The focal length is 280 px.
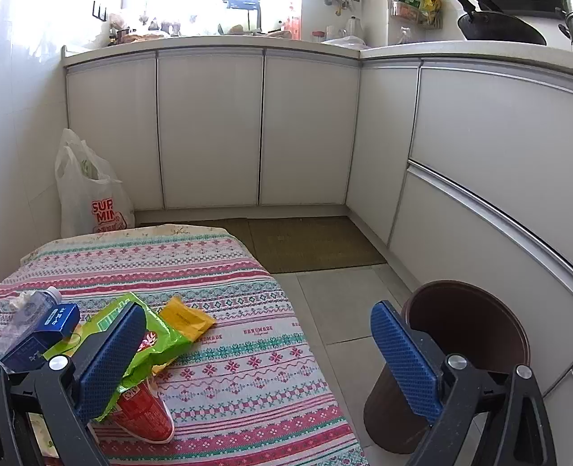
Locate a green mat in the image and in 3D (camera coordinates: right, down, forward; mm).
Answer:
(305, 245), at (75, 48, 1094)

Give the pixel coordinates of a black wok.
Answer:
(498, 29)

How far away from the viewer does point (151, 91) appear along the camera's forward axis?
84.5 cm

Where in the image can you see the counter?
[417,49]

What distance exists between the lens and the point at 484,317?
16.66 inches

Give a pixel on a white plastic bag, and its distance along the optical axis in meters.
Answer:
(89, 195), 0.778 meters

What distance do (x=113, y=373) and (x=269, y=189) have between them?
1.11 m

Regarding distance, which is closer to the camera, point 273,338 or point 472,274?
point 273,338

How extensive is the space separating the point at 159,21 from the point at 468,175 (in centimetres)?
168.8

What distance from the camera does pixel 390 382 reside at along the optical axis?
390mm

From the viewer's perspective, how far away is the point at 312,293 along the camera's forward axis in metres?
0.85

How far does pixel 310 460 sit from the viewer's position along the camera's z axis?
215mm

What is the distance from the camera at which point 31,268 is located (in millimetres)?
408

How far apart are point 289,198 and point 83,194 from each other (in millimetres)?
836

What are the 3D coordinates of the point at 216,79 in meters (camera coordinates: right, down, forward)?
(-0.248, -0.568, 0.890)

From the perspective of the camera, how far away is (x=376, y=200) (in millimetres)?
1013

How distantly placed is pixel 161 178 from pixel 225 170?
265mm

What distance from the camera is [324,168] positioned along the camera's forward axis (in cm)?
116.7

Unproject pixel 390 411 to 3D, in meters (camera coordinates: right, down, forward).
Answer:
(0.185, 0.303, 0.379)

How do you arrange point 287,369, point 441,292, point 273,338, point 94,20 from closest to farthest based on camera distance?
point 287,369
point 273,338
point 441,292
point 94,20

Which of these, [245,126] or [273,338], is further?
[245,126]
